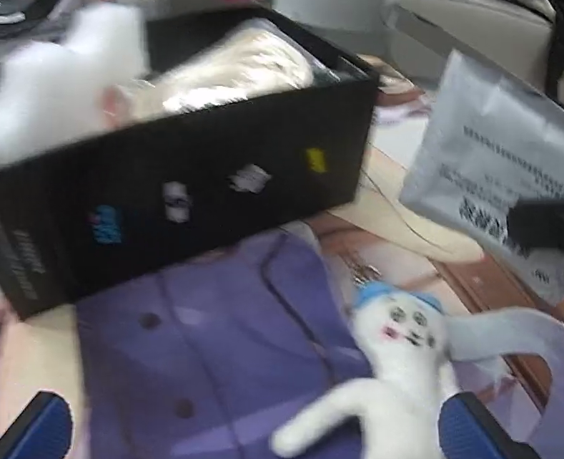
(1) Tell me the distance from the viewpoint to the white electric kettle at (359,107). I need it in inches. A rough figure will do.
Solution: not in the image
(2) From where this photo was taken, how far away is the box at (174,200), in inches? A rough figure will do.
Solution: 7 in
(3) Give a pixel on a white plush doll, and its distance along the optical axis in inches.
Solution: (382,437), 5 in
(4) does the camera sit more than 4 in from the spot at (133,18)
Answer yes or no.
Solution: yes
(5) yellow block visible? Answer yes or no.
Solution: no
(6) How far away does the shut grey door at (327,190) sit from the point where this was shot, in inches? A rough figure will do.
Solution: shut grey door not found
